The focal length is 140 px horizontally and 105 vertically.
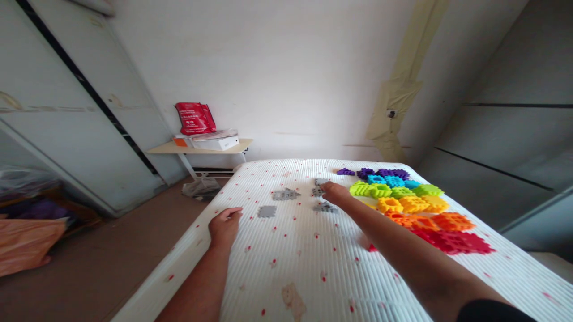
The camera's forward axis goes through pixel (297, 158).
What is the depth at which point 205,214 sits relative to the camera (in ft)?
1.421

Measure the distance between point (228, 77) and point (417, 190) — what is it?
70.63 inches

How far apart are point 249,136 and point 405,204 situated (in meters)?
1.450

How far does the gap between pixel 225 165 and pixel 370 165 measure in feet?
4.957

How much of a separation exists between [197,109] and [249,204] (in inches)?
49.20

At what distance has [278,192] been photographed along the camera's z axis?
51.5cm

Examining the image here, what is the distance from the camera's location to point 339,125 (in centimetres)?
136.7

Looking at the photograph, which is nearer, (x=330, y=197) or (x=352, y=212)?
(x=352, y=212)

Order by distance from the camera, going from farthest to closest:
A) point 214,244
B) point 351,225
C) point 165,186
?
1. point 165,186
2. point 351,225
3. point 214,244

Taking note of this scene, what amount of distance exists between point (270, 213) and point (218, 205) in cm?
18.6

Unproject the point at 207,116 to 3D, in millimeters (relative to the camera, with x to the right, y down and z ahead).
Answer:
(-807, -505, 1263)

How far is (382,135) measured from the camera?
1.262 meters

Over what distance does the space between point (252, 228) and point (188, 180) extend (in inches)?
73.42

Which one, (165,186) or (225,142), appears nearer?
(225,142)

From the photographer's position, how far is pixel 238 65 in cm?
129.2

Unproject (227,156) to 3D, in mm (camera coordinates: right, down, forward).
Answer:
(-783, -34, 1568)

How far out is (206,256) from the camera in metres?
0.280

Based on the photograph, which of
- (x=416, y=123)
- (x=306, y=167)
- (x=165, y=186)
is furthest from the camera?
(x=165, y=186)

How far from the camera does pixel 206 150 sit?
3.868 ft

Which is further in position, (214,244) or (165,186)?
(165,186)

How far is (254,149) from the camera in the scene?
152.1cm

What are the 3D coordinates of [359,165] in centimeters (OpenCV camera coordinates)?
(30.9, 4.4, 70.3)

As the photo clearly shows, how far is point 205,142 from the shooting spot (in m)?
1.129
